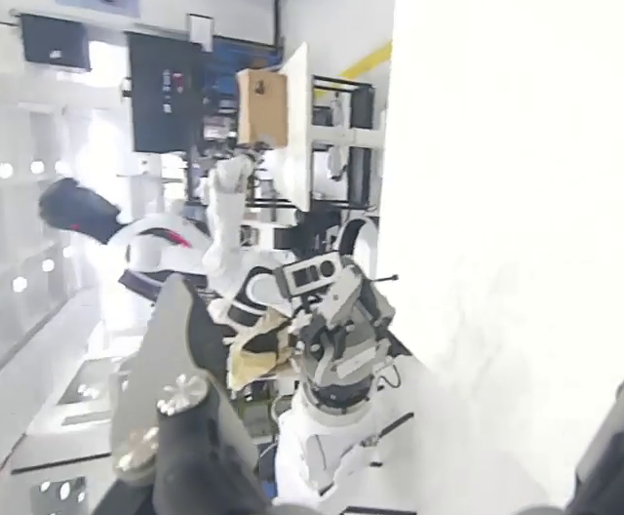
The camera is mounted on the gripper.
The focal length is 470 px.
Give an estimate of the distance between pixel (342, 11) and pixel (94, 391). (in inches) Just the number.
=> 206.9
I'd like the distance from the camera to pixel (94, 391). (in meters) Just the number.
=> 6.156
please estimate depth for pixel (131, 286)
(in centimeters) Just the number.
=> 191.0
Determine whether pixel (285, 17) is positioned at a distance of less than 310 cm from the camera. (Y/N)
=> N
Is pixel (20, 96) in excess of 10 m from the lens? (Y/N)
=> N
